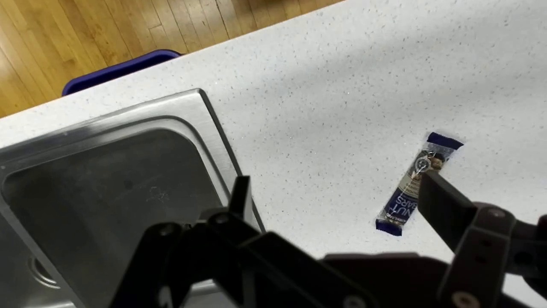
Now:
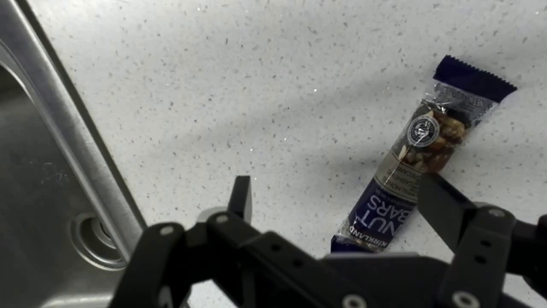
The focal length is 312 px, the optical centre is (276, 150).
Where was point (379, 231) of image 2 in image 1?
[402, 214]
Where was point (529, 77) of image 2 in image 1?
[469, 137]
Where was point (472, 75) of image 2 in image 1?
[444, 139]
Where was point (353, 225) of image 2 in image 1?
[388, 212]
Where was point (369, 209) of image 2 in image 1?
[397, 203]
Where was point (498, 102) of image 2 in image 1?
[456, 149]
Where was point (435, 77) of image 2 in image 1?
[427, 140]
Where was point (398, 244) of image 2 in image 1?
[410, 221]
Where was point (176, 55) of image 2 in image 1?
[295, 131]
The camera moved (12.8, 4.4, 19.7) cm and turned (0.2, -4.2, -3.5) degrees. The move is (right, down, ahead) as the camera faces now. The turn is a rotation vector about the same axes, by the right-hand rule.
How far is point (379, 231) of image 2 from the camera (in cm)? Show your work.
Same point in image 1: (402, 214)
Lens distortion: small
Corrected for the turn = (402, 214) rotated by (-0.2, 4.2, 3.5) degrees = (425, 226)
Shift in x = 425 - 379 = 46 px
Pixels from centre = 425 - 276 = 149 px
Depth = (focal length × move right - pixels from centre × move ahead) / shift = (312 × 12.8 - 149 × 19.7) / 46 = (3993.6 - 2935.3) / 46 = 1058.3 / 46 = 23.0 cm
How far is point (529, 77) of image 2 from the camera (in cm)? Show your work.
Same point in image 1: (469, 137)
Lens distortion: small
Corrected for the turn = (469, 137) rotated by (-0.2, 4.2, 3.5) degrees = (503, 151)
Shift in y = 151 - 77 = 74 px
Pixels from centre = 151 - 150 = 1 px
Depth = (focal length × move down - pixels from centre × move ahead) / shift = (312 × 4.4 - 1 × 19.7) / 74 = (1372.8 - 19.7) / 74 = 1353.1 / 74 = 18.3 cm
